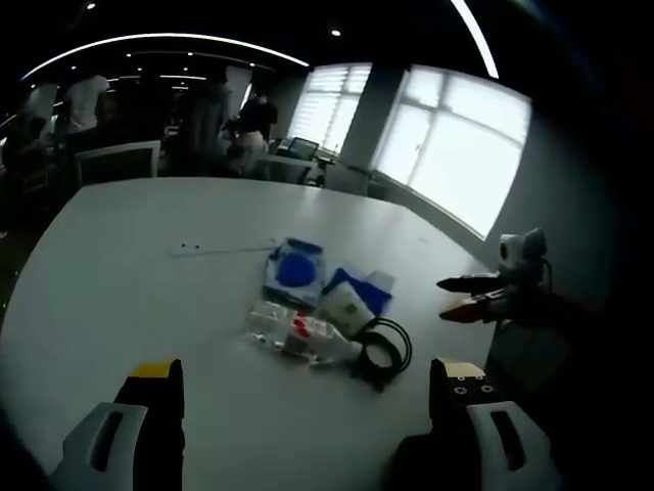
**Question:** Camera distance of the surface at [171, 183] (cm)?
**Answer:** 68.4 centimetres

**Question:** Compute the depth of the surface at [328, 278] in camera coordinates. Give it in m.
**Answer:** 0.486 metres

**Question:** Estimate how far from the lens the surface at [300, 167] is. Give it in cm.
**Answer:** 114.8 centimetres

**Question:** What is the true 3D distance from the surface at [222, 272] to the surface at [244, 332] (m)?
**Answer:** 0.147 metres

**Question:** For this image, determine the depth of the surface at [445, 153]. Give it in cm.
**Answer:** 207.5 centimetres

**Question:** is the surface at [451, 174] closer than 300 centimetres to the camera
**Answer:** Yep

